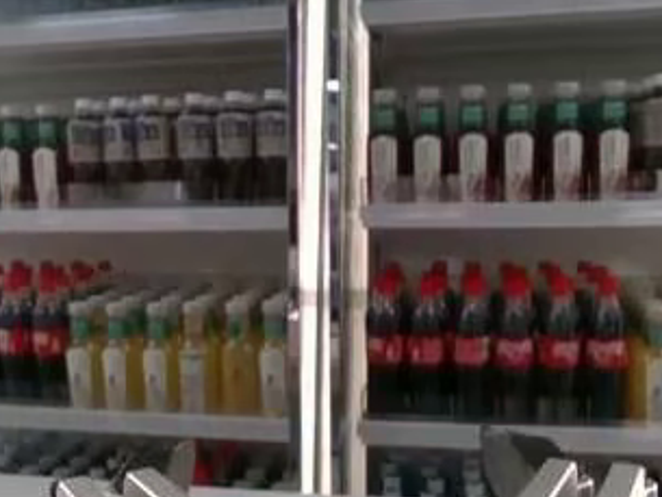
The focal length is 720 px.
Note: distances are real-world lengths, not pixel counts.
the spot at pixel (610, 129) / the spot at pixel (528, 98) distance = 0.14 meters
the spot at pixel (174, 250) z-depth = 1.56 meters
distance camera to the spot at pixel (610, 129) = 1.14 meters
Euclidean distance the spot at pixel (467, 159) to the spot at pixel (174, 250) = 0.69 meters
